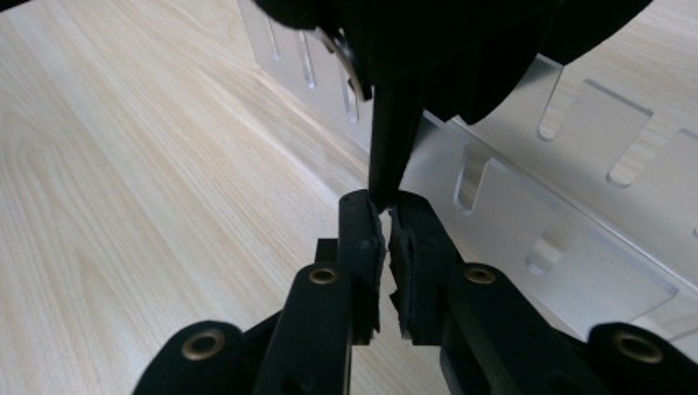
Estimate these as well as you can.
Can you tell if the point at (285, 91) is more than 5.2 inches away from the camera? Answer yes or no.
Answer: Yes
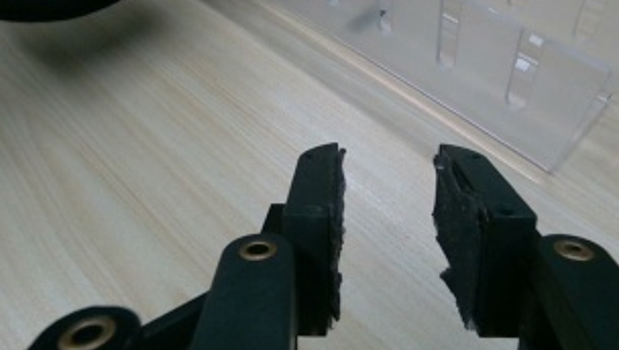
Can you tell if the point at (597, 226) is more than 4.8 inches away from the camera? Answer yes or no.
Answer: Yes
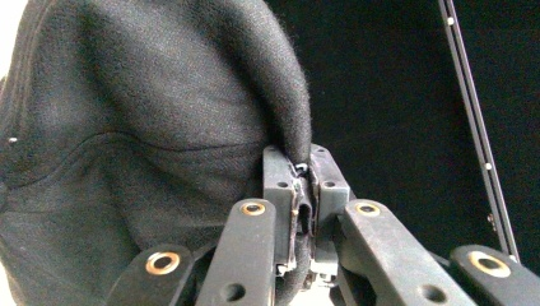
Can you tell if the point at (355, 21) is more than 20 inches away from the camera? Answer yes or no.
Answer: Yes
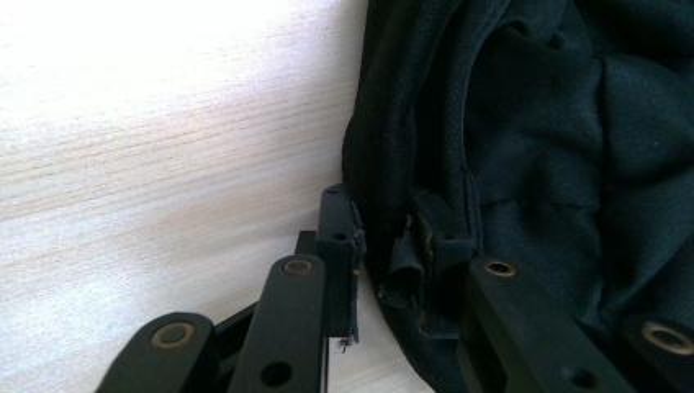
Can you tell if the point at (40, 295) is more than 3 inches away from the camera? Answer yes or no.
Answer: Yes
